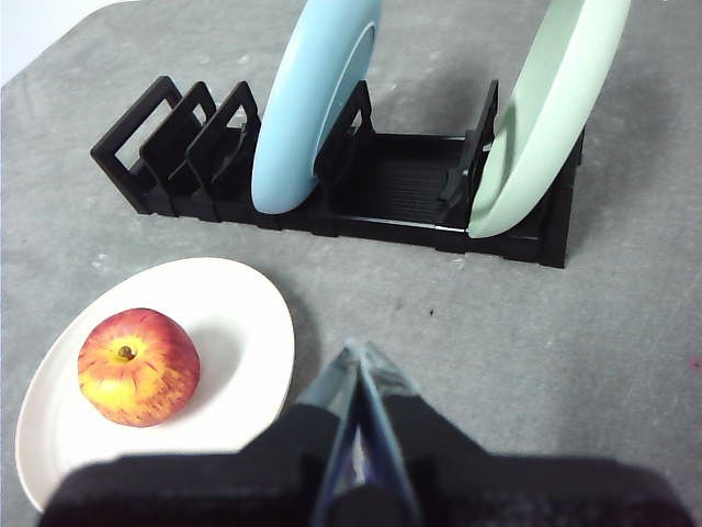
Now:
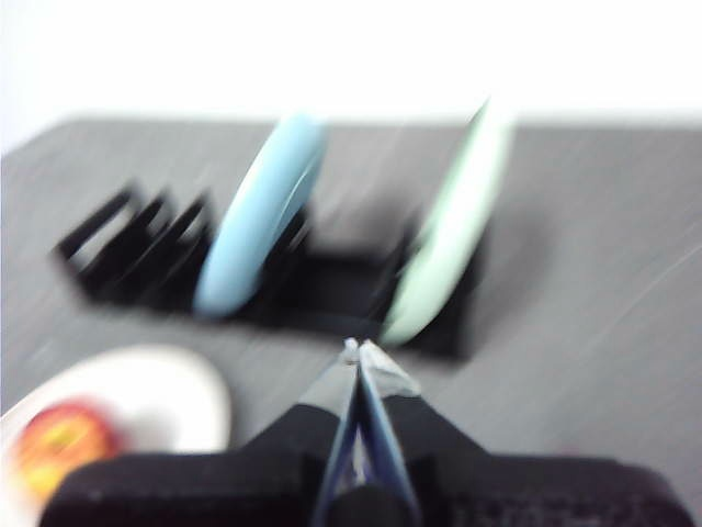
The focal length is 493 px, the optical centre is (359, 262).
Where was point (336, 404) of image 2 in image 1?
on the gripper
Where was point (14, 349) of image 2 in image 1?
[72, 259]
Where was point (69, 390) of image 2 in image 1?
[129, 300]
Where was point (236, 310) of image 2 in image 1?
[289, 213]
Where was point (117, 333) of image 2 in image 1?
[172, 239]
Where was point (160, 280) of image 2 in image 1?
[209, 181]
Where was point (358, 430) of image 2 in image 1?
on the gripper
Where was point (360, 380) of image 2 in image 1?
on the gripper
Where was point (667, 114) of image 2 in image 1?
out of view
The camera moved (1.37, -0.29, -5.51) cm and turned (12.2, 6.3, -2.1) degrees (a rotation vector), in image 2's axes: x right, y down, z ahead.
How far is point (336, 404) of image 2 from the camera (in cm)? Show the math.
Same point in image 1: it moves with the camera, so can't triangulate
Estimated depth ≈ 9.6 cm
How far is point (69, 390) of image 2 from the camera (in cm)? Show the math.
Same point in image 1: (129, 300)
Lens distortion: small
Without the rotation = (129, 300) rotated by (-12.2, -6.3, 2.1) degrees = (44, 404)
Shift in x = 44 - 69 = -25 px
Pixels from centre = 44 - 359 = -315 px
Depth = (focal length * move right - pixels from centre * move ahead) / shift = (493 * 1.37 - (-315) * (-5.51)) / (-25) = (675.41 - 1735.65) / (-25) = -1060.24 / (-25) = 42.4 cm
